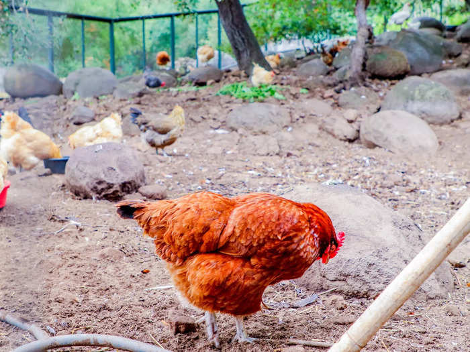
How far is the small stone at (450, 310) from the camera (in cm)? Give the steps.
Opposite edges: (442, 308), (460, 311)
Physical size ≈ 10.9 cm
Apparent size = √((460 - 442)² + (311 - 308)²) = 18 px
Focal length ≈ 430 px
Depth = focal length · physical size / apparent size = 430 · 10.9 / 18 = 260.4 cm
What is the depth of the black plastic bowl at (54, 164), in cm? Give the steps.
Opposite edges: (43, 161), (67, 161)
Physical size ≈ 31.0 cm
Apparent size = 67 - 43 = 24 px
Depth = focal length · physical size / apparent size = 430 · 31.0 / 24 = 555.4 cm
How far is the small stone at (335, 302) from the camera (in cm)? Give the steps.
Opposite edges: (325, 297), (346, 307)
Physical size ≈ 14.7 cm
Apparent size = √((346 - 325)² + (307 - 297)²) = 23 px
Depth = focal length · physical size / apparent size = 430 · 14.7 / 23 = 274.8 cm
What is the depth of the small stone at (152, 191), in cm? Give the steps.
Opposite edges: (138, 192), (166, 192)
Physical size ≈ 31.0 cm
Apparent size = 166 - 138 = 28 px
Depth = focal length · physical size / apparent size = 430 · 31.0 / 28 = 476.1 cm
